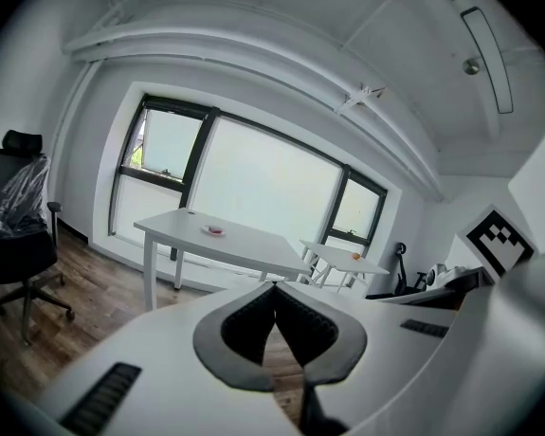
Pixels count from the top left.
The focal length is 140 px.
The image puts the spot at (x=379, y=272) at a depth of 1.08 m.
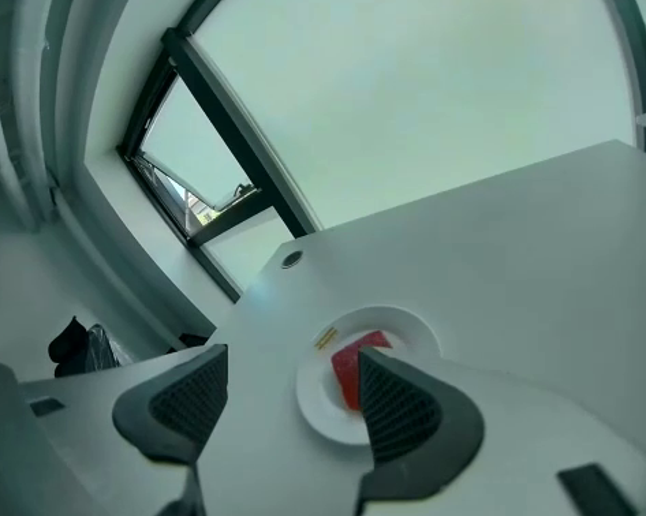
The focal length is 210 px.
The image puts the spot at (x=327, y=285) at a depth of 0.35 m.
